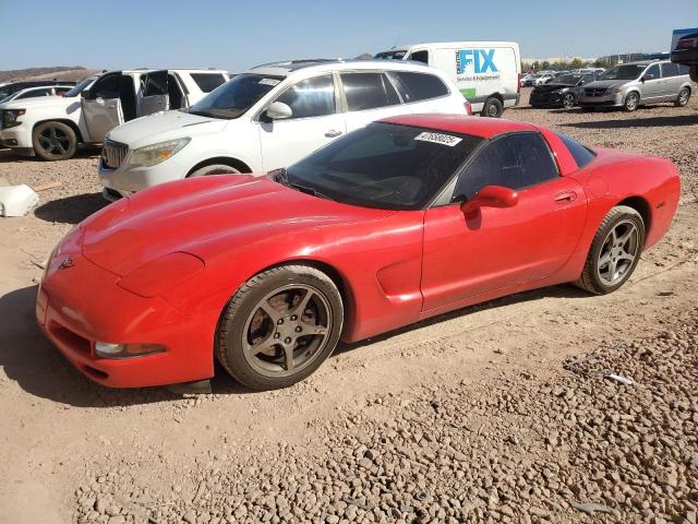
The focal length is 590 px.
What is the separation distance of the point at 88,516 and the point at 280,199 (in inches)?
75.1

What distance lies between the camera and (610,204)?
159 inches

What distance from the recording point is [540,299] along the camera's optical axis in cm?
425

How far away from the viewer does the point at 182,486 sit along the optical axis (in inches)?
91.7

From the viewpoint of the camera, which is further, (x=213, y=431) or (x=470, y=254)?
(x=470, y=254)

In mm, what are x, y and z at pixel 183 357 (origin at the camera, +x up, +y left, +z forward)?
(-440, 761, 2699)

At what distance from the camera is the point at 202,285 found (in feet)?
8.75

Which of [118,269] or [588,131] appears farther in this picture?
[588,131]

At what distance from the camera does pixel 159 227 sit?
3.15 m

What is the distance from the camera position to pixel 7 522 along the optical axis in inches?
83.7

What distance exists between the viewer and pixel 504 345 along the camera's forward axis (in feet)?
11.6

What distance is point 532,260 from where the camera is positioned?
12.2 feet

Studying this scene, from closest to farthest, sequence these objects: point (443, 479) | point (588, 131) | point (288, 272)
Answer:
point (443, 479) < point (288, 272) < point (588, 131)

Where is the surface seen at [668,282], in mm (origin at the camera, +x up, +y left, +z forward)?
(-157, -2480, 4555)

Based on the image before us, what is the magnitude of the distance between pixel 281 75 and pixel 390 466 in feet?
16.1

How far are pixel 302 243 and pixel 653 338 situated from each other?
2.25 metres

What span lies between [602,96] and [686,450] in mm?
19352

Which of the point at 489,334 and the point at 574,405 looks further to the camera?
the point at 489,334

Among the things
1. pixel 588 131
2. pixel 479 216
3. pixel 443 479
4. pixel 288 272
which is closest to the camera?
pixel 443 479

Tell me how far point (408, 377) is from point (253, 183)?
1.62 meters

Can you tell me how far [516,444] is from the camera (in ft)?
8.45

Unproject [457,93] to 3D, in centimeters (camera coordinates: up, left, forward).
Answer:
(215, -139, 748)

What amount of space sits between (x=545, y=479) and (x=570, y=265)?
1.97m
